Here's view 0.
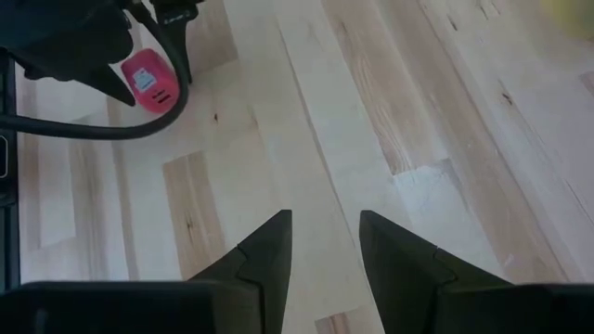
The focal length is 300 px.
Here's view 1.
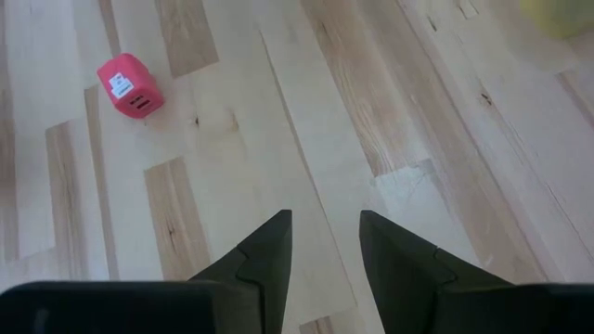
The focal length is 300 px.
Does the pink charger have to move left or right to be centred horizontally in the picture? right
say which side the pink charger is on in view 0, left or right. left
